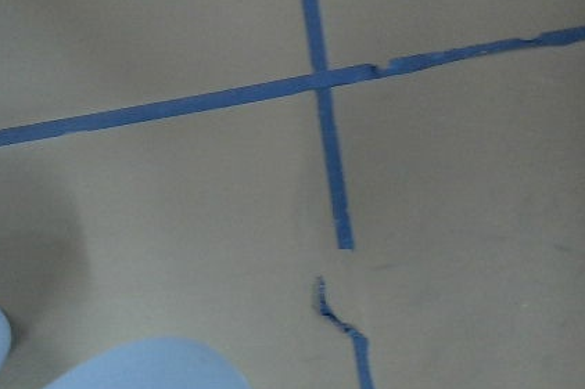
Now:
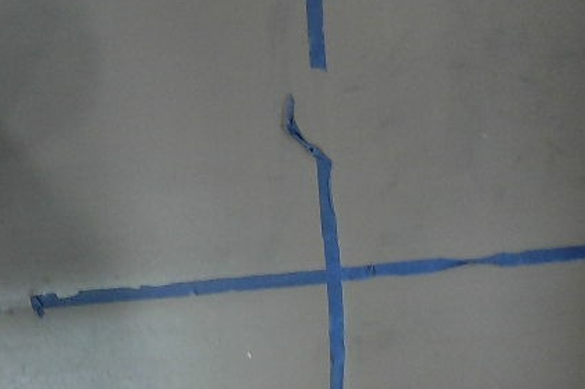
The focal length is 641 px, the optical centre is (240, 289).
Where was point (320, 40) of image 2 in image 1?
[347, 222]
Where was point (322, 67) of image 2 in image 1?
[350, 247]
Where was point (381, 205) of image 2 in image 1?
[423, 380]
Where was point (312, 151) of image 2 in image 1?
[347, 331]
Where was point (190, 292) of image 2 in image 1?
out of view
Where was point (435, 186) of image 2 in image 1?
[478, 358]
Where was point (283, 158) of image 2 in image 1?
[318, 339]
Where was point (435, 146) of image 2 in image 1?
[475, 318]
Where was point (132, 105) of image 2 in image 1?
[161, 297]
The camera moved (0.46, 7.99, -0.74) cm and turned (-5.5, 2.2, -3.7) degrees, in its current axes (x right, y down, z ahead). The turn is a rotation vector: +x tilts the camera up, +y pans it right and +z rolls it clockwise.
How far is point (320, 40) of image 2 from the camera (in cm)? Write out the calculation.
Same point in image 1: (347, 222)
Lens distortion: small
With the camera's turn undone = (347, 222) rotated by (5.5, -2.2, 3.7) degrees = (329, 166)
Parallax in y = 166 − 40 = 126 px
Pixels from centre = 166 − 289 = -123 px
Depth = (focal length × move down − pixels from centre × move ahead) / parallax = (641 × 7.99 − (-123) × (-0.74)) / 126 = (5121.59 − 91.02) / 126 = 5030.57 / 126 = 39.9 cm
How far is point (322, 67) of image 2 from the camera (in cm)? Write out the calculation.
Same point in image 1: (350, 247)
Lens distortion: small
With the camera's turn undone = (350, 247) rotated by (5.5, -2.2, 3.7) degrees = (330, 192)
Parallax in y = 192 − 67 = 125 px
Pixels from centre = 192 − 289 = -97 px
Depth = (focal length × move down − pixels from centre × move ahead) / parallax = (641 × 7.99 − (-97) × (-0.74)) / 125 = (5121.59 − 71.78) / 125 = 5049.81 / 125 = 40.4 cm
